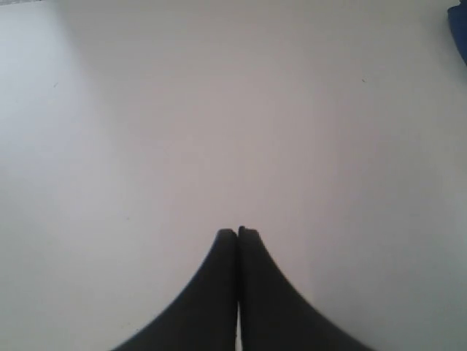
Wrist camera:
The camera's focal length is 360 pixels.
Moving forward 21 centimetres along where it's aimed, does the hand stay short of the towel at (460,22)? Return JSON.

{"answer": true}

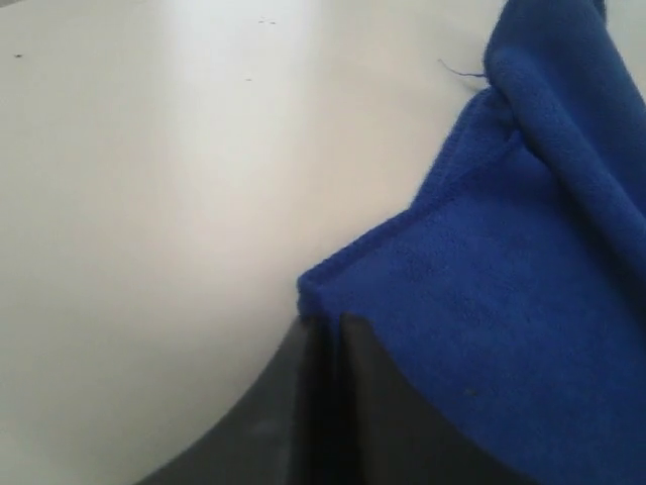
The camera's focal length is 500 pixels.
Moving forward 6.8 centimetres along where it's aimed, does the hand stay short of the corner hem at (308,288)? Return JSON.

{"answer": false}

